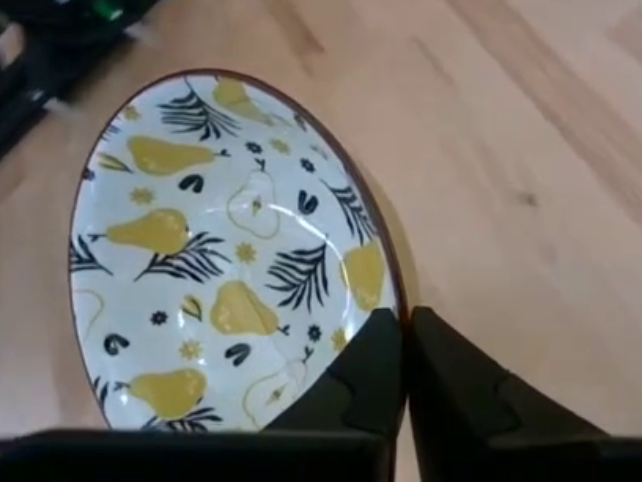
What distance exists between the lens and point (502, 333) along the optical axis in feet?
0.77

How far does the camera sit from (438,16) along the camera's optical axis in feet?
0.98

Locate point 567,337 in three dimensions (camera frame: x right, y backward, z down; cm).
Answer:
(10.9, -21.9, 4.3)

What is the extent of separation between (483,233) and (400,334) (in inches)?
6.78

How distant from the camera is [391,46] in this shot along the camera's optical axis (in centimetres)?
31.2

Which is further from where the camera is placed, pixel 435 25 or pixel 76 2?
pixel 76 2

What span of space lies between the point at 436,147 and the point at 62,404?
0.33m

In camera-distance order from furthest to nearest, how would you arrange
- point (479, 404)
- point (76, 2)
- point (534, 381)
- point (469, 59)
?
1. point (76, 2)
2. point (469, 59)
3. point (534, 381)
4. point (479, 404)

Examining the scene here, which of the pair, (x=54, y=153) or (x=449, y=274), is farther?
(x=54, y=153)

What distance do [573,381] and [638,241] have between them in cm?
6.7

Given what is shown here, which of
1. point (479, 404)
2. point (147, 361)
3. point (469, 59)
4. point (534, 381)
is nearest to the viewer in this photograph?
point (479, 404)

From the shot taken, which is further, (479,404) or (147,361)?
(147,361)

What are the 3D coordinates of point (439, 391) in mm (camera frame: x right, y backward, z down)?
(17, -71, 21)

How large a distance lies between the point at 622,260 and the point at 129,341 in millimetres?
201

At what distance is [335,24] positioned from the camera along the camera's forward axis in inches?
13.42

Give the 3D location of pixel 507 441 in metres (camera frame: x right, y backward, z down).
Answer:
(0.020, -0.054, 0.022)

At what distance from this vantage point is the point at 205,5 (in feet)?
1.38

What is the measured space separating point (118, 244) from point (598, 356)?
0.20 metres

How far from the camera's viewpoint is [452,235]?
257mm

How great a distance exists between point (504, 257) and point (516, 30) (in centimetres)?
12.7

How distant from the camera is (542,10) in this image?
265 mm

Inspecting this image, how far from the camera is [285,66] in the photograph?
35.4 cm

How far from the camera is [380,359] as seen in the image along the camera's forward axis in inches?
3.08
